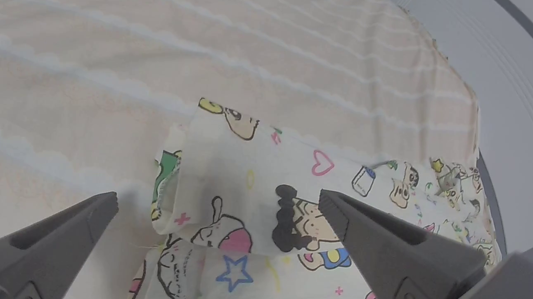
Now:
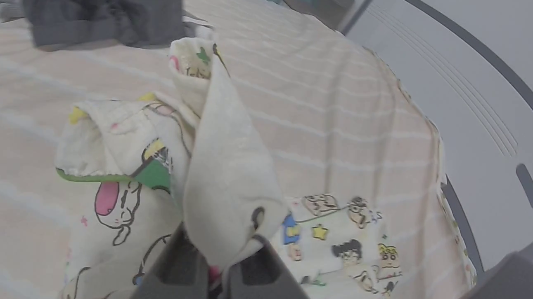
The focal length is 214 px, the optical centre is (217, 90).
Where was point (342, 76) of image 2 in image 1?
[377, 26]
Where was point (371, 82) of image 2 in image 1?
[409, 36]
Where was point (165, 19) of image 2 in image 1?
out of view
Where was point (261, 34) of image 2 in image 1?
out of view
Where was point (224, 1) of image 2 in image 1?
out of view
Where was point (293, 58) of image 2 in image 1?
[323, 2]
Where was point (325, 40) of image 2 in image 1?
out of view
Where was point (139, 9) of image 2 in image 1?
out of view
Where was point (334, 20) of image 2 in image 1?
out of view
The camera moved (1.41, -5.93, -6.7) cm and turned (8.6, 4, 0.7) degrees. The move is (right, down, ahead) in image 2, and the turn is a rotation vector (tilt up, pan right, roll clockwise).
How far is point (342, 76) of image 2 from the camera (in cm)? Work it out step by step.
Same point in image 1: (377, 26)
Lens distortion: too large to triangulate
Estimated depth ~ 59.5 cm
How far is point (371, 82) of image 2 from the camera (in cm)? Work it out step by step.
Same point in image 1: (409, 36)
Lens distortion: too large to triangulate
Estimated depth ~ 58.1 cm
